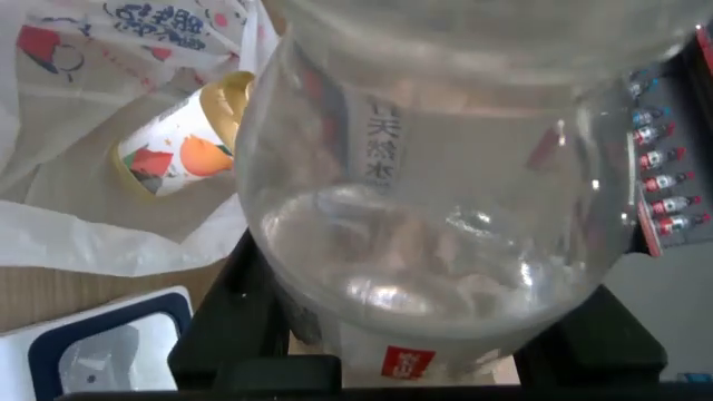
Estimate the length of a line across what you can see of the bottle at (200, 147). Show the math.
True span ≈ 5.8 cm
Edges: (174, 106), (216, 173)
Apparent span = √((216 − 174)² + (173 − 106)²) = 79 px
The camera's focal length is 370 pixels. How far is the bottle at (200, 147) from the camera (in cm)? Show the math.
Depth = focal length × true span / apparent span = 370 × 5.8 / 79 = 27.2 cm
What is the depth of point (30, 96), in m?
0.271
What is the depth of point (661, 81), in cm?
133.0
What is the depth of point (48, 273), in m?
0.251
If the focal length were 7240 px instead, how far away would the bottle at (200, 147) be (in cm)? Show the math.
Depth = focal length × true span / apparent span = 7240 × 5.8 / 79 = 531.5 cm
